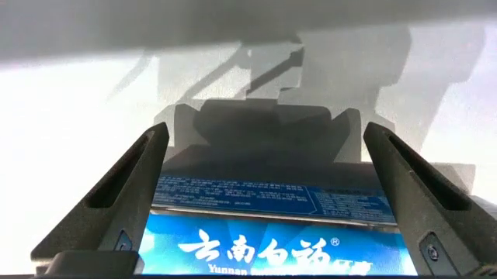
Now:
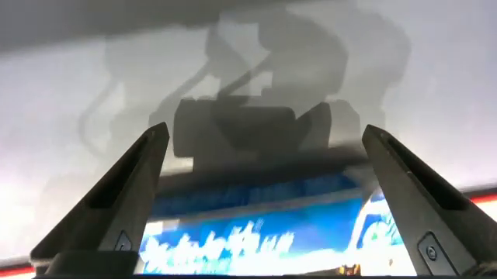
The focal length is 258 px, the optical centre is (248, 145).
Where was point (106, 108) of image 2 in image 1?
[146, 125]
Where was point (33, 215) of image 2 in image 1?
hidden
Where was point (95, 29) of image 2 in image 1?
[140, 37]
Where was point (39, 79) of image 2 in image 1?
[78, 86]
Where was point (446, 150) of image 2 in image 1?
out of view
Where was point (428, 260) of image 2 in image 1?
on the gripper
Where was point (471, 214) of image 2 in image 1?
on the gripper
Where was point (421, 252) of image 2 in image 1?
on the gripper
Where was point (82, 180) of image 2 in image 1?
hidden
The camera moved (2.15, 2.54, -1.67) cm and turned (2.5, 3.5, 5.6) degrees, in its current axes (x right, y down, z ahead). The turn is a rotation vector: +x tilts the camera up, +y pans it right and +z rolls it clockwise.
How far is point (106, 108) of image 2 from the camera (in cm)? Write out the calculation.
Match in image 1: (146, 125)
Lens distortion: small
Without the rotation = (146, 125) rotated by (-2.5, -3.5, -5.6) degrees = (127, 147)
Shift in y = 147 - 108 = 39 px
Pixels from centre = 147 - 145 = 2 px
Depth = (focal length * move down - pixels from centre * move ahead) / shift = (258 * 2.54 - 2 * (-1.67)) / 39 = (655.32 - (-3.34)) / 39 = 658.66 / 39 = 16.9 cm
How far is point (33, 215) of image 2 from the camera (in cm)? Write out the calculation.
Match in image 1: hidden, so can't triangulate
Estimated depth ~ 17.3 cm
